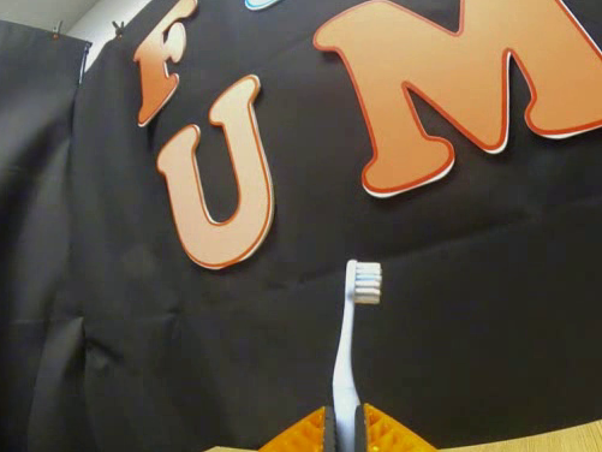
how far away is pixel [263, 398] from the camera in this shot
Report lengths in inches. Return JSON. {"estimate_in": 21.3}
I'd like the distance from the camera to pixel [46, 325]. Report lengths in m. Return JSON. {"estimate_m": 0.673}
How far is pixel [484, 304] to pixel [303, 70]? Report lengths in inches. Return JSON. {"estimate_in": 16.0}
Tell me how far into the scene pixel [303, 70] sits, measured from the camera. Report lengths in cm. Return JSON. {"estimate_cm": 49.1}
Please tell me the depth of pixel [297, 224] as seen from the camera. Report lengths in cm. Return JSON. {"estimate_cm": 50.0}
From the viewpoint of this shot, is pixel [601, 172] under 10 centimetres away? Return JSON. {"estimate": false}
